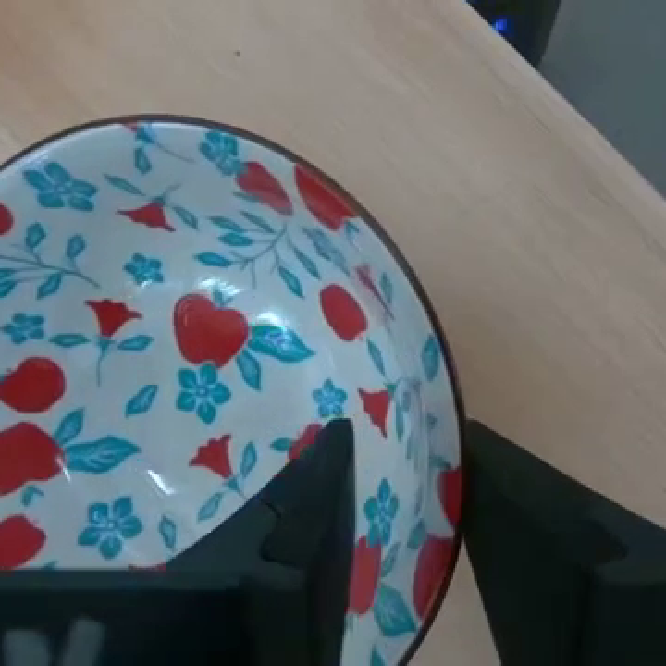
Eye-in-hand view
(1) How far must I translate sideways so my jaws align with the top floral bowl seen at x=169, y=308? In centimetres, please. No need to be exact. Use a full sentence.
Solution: To line the gripper up with the top floral bowl seen at x=169, y=308, it needs to move 5 cm left.
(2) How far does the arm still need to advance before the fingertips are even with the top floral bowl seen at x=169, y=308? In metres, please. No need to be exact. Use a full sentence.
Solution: For the fingertips to be even with the top floral bowl seen at x=169, y=308, the arm must advance 0.04 m.
